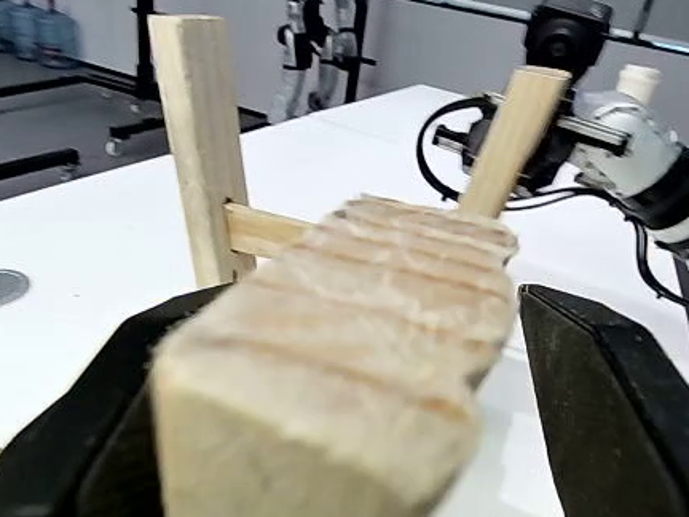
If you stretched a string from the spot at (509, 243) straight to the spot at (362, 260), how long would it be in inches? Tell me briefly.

About 1.4 inches, straight-line.

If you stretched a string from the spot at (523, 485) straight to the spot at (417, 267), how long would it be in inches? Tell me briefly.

About 10.9 inches, straight-line.

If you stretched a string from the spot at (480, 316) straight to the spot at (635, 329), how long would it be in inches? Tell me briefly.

About 0.9 inches, straight-line.

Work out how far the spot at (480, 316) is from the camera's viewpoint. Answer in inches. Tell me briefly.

Close to 3.1 inches.

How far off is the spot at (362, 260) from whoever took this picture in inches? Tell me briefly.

About 3.6 inches from the camera.

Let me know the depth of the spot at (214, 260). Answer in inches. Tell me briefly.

Depth: 9.6 inches.

